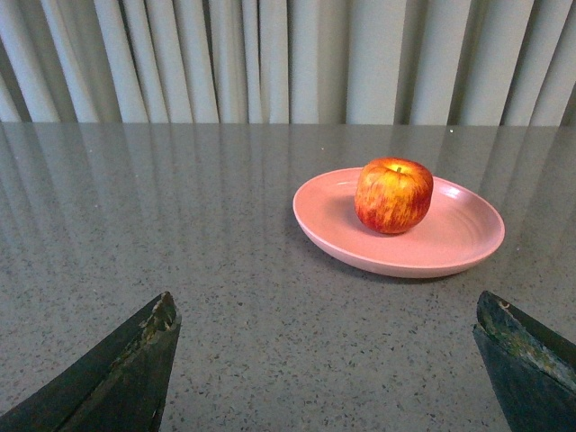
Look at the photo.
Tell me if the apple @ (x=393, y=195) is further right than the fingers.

Yes

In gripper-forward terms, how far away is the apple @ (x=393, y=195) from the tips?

Roughly 19.9 centimetres

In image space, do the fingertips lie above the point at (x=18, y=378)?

Yes

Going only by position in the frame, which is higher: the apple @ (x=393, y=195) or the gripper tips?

The apple @ (x=393, y=195)

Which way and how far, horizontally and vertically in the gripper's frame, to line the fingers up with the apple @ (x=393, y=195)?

8.2 centimetres to the right, then 6.5 centimetres down

